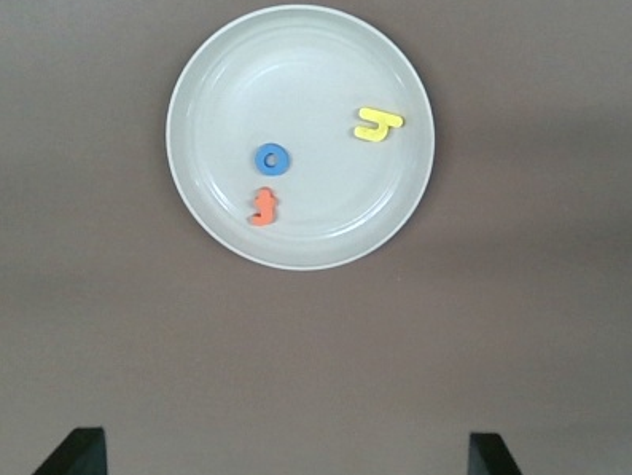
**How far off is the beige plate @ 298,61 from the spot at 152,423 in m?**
Roughly 0.353 metres.

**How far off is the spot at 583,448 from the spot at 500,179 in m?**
Roughly 0.272 metres.

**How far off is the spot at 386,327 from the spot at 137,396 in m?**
Roughly 0.234 metres.

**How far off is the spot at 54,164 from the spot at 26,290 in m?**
Roughly 0.118 metres.

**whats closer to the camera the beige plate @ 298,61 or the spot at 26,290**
The beige plate @ 298,61.

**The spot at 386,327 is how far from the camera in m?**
Roughly 0.528 metres.

